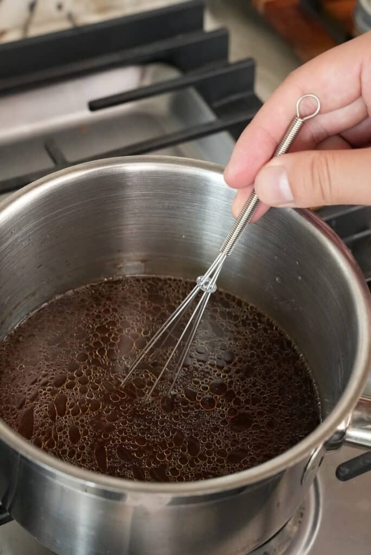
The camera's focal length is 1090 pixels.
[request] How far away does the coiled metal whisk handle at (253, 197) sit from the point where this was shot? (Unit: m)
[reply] 0.399 m
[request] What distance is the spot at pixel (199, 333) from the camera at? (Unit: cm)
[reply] 45.7 cm
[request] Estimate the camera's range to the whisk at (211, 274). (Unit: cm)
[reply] 45.6 cm
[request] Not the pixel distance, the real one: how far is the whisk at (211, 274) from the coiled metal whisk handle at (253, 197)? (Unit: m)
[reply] 0.065 m
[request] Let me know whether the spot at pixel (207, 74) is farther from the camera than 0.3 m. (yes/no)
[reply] Yes
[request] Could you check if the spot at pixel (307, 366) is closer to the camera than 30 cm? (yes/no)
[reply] No
